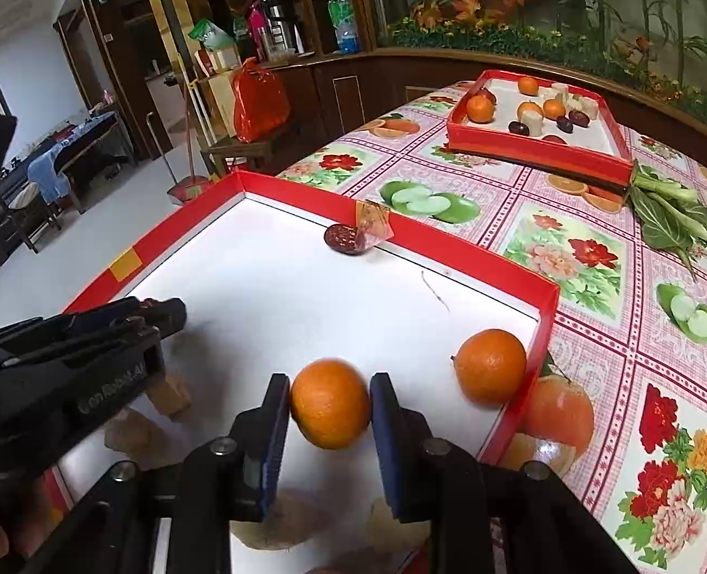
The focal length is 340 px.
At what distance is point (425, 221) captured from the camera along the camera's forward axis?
0.25 metres

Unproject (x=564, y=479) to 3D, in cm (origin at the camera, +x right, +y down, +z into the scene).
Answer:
(9.8, 8.5, 11.2)

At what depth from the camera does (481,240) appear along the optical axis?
0.23 m

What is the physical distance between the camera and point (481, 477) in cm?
6.5

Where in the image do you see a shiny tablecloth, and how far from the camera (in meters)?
(605, 322), 0.163 meters

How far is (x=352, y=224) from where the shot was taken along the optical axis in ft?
0.74

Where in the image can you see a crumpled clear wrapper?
[374,228]

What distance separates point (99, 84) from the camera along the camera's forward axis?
282.7cm

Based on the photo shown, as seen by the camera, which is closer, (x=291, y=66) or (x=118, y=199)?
(x=291, y=66)

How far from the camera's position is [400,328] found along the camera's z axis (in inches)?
6.97

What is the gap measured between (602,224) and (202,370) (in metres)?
0.32

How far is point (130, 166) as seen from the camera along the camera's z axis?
3005 millimetres

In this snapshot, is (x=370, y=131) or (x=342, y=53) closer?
(x=370, y=131)

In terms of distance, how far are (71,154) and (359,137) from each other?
3443 millimetres

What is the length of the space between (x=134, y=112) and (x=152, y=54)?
1408 millimetres

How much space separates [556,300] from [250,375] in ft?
0.53

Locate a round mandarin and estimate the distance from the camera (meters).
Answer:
[330,402], 0.101 meters

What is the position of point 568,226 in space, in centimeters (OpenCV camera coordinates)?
(17.1, -4.9, 22.5)

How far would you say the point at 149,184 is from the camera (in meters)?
2.43

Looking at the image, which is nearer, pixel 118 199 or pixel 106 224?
pixel 106 224
